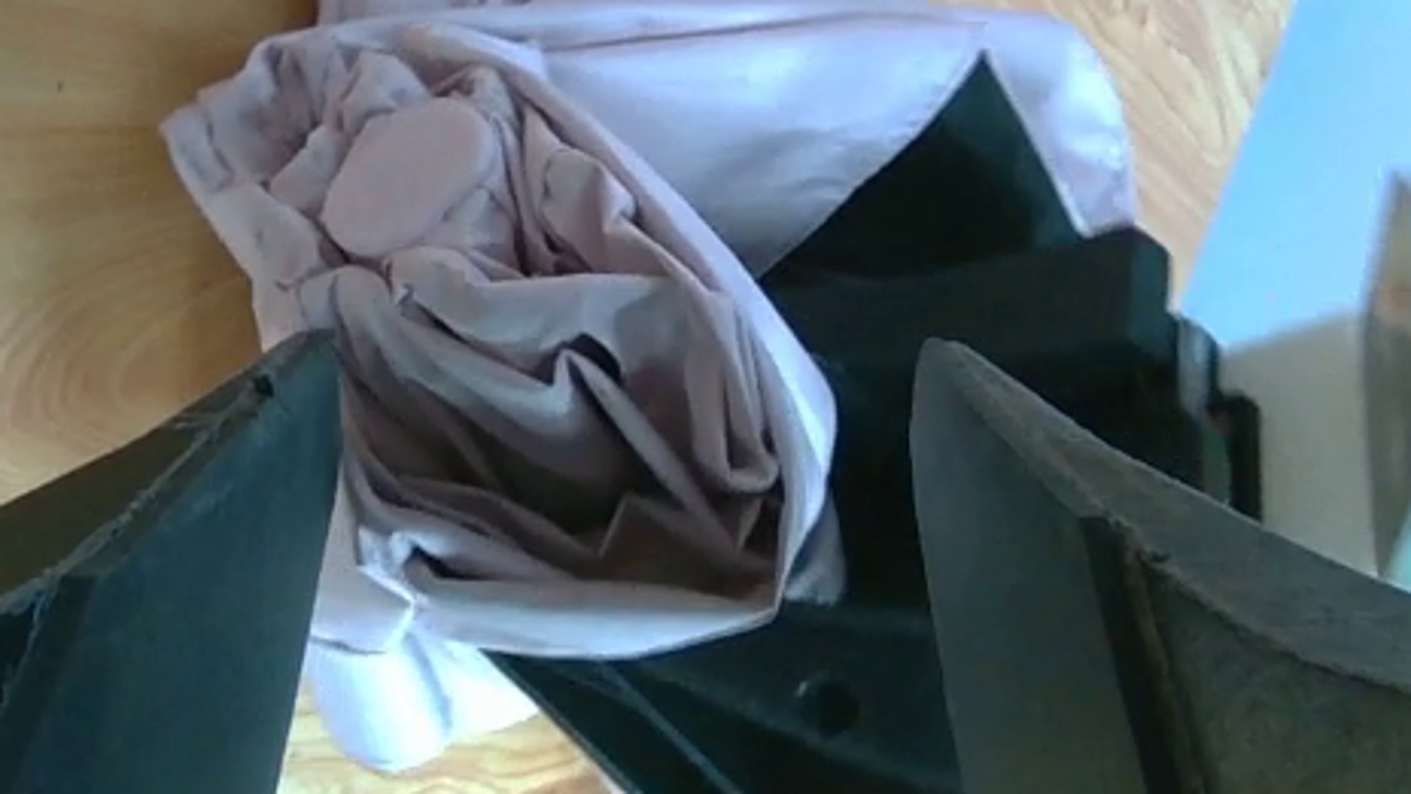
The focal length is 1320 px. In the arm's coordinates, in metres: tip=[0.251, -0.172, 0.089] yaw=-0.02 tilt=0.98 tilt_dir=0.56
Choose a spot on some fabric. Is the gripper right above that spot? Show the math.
Fabric: pixel (509, 165)
Where the gripper would land: (187, 175)
Error right in the image ≈ 0.011 m
Error up in the image ≈ 0.013 m
Image right, in the arm's axes = (cos(yaw), sin(yaw)) = (cos(-0.02), sin(-0.02)) = (1.000, -0.020)
Image up, in the arm's axes = (-sin(yaw), cos(yaw)) = (0.020, 1.000)
Move = error right * image right + error up * image up = 0.011 * (1.000, -0.020) + 0.013 * (0.020, 1.000) = (0.011, 0.013) m
Goal = tip + move = (0.251, -0.172) + (0.011, 0.013) = (0.262, -0.159) m
Length of the move = sqrt(0.011^2 + 0.013^2) = 0.017 m
Lined up (within 0.02 m)? 0.017 < 0.02, so yes
